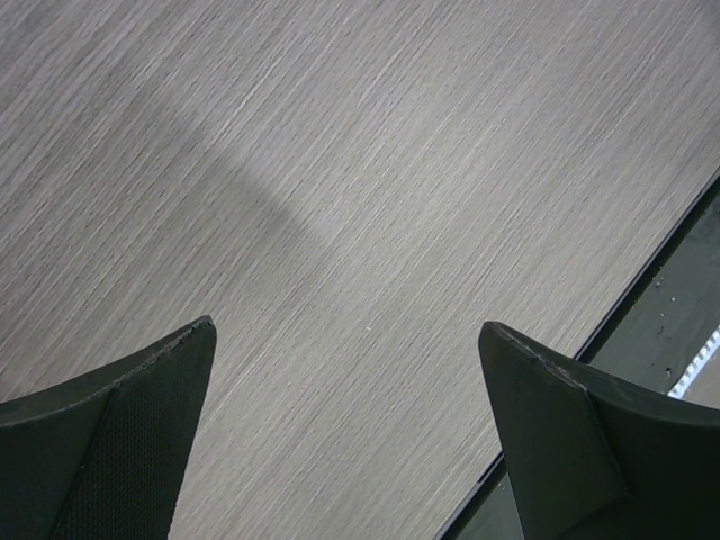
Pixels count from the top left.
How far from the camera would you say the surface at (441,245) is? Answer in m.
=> 0.318m
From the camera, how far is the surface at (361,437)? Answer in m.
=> 0.329m
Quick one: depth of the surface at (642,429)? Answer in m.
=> 0.066m
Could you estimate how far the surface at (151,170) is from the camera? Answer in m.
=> 0.248m
